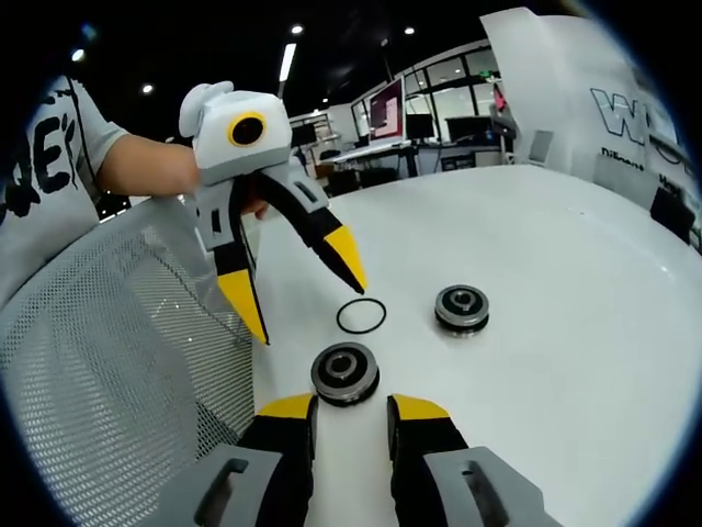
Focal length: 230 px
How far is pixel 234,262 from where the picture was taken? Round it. approximately 13cm
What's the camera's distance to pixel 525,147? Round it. approximately 152cm
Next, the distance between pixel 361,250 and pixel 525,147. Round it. approximately 244cm
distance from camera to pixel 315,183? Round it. approximately 18cm
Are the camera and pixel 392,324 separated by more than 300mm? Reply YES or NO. NO
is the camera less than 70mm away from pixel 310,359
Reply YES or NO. NO
